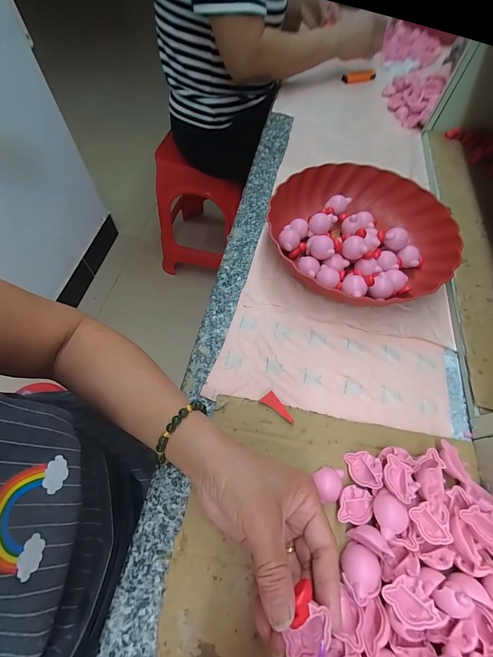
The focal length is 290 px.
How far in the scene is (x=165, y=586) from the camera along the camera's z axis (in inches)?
9.24

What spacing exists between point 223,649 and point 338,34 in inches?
39.53

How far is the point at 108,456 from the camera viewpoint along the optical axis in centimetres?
34.7

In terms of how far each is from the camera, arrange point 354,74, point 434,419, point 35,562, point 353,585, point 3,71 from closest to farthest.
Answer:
1. point 35,562
2. point 353,585
3. point 434,419
4. point 354,74
5. point 3,71

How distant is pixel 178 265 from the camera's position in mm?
1359

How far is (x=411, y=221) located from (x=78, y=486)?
50.9cm

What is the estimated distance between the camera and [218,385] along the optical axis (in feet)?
1.03

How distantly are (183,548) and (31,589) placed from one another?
0.11 meters

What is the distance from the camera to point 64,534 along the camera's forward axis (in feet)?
0.66

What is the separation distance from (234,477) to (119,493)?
0.23 m

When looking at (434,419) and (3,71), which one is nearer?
(434,419)

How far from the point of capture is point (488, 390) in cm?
31.0

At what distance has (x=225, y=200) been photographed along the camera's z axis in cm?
101.4

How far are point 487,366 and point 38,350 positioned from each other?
18.24 inches

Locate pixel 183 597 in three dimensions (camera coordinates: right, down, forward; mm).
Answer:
(-50, 214, 231)

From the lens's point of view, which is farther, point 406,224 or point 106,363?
point 406,224

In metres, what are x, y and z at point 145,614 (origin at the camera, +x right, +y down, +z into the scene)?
(-0.079, 0.224, 0.228)

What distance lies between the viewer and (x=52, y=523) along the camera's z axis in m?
0.20

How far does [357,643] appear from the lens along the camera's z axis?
20.3 cm

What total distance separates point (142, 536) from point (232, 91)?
3.120 ft

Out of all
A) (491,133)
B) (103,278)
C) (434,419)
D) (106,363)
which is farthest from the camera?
(103,278)

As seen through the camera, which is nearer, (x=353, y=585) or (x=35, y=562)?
(x=35, y=562)

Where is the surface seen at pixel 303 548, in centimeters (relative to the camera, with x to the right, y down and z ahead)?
(4.3, 16.8, 22.2)
